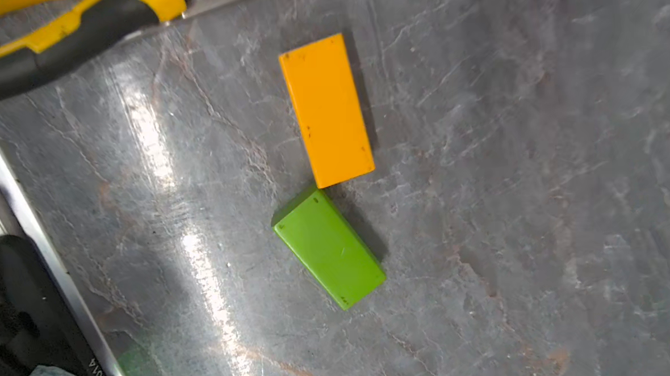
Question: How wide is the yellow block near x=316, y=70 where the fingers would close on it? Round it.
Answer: Looks like 1 in.

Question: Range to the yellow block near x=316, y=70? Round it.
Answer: Close to 7 in.

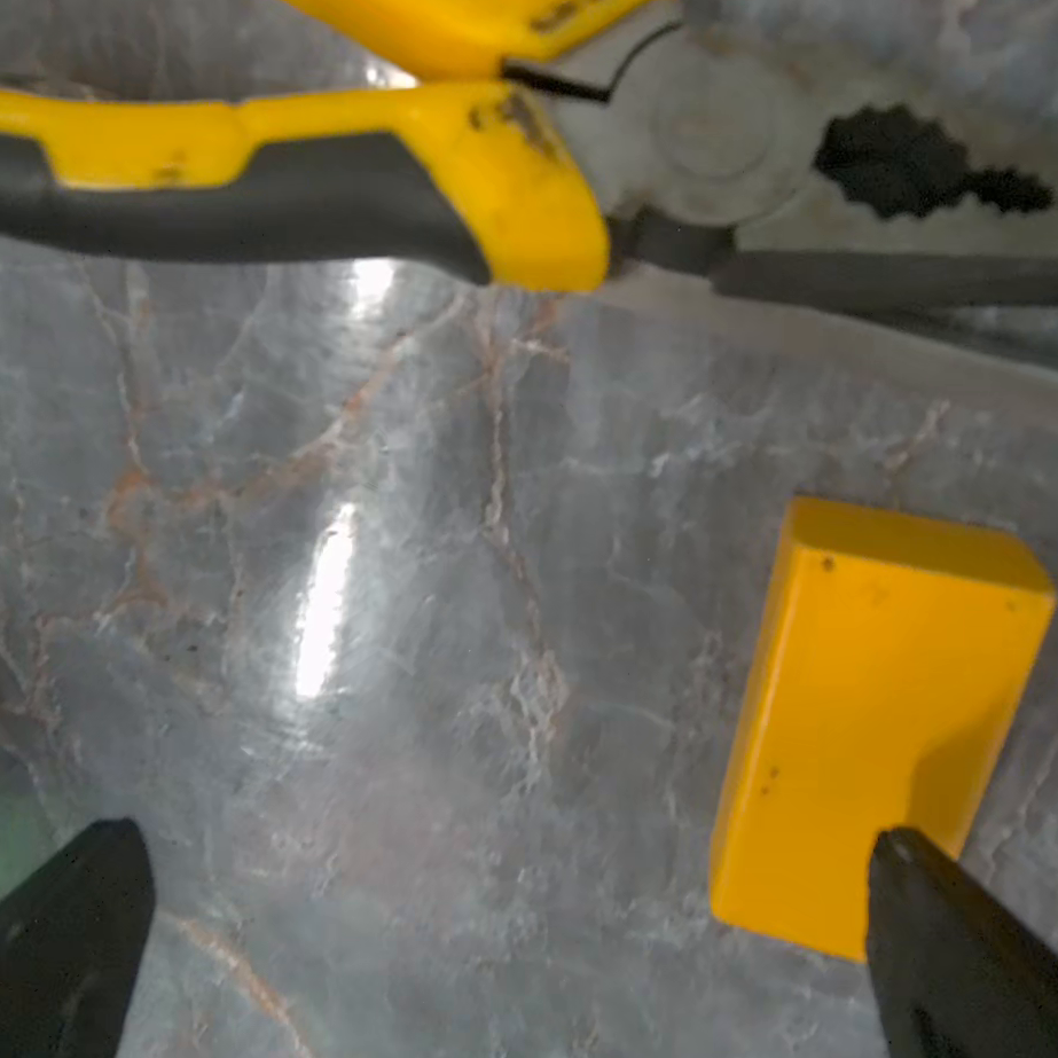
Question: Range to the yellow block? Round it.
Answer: Close to 4 in.

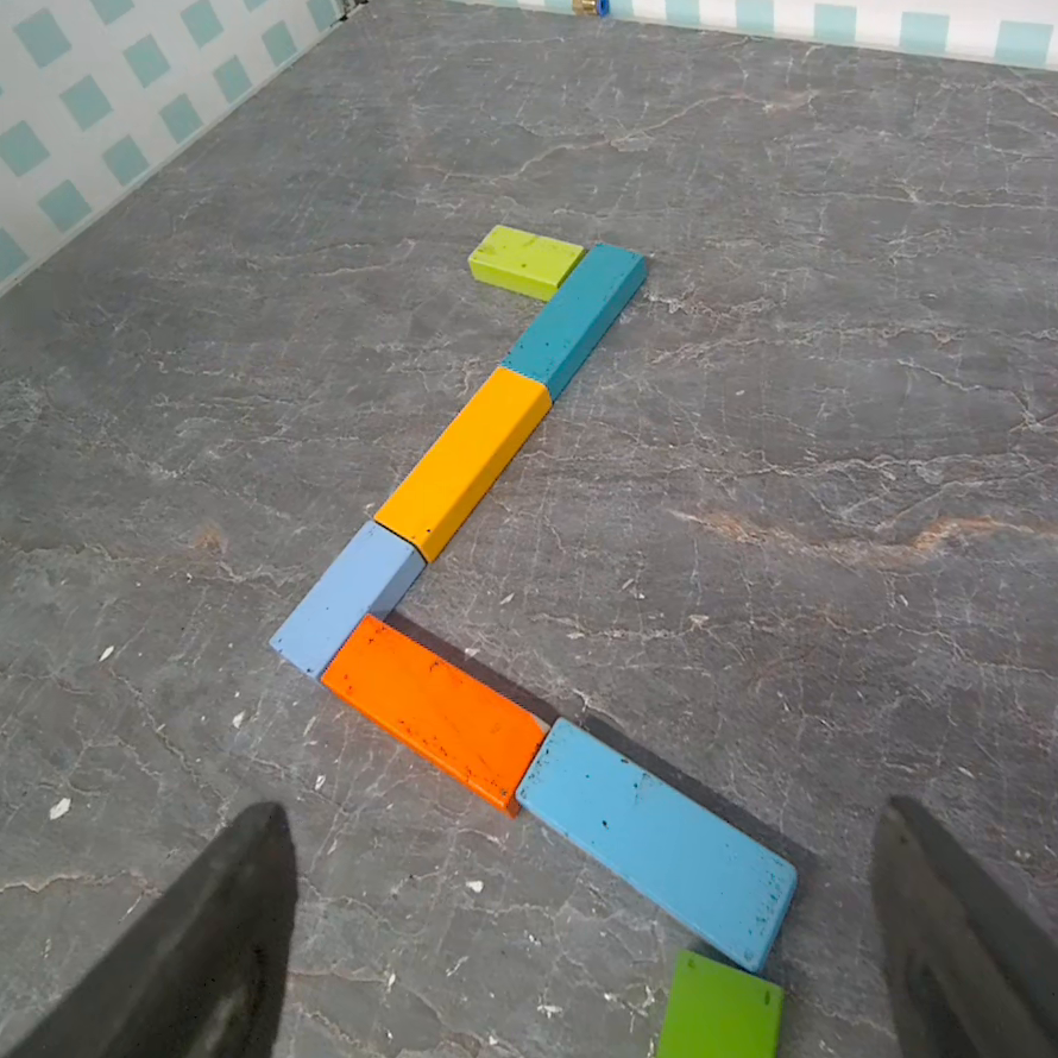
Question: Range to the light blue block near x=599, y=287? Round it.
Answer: Close to 16 in.

